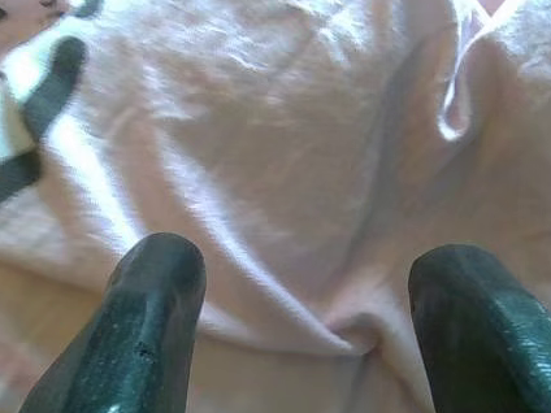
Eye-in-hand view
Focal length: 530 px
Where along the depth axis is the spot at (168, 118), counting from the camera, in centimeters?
15.1 cm
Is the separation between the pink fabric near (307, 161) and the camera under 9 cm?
Nope
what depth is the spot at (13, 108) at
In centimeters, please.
15.6 cm
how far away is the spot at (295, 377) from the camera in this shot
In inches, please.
6.5 in
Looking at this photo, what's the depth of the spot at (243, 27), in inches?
5.9 in
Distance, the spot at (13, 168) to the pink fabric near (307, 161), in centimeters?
8.5 cm
